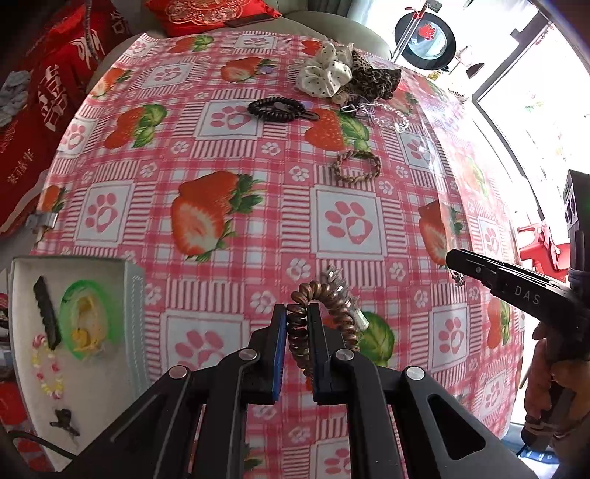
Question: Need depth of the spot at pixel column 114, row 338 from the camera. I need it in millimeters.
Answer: 136 millimeters.

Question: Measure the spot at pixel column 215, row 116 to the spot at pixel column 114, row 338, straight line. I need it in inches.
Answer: 9.8 inches.

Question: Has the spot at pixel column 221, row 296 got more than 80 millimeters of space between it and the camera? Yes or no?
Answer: Yes.

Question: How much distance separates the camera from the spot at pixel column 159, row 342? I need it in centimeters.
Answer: 15.2 centimeters.

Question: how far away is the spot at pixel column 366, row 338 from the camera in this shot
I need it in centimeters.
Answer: 18.5 centimeters.

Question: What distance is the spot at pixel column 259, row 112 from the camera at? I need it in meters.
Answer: 0.215 meters.

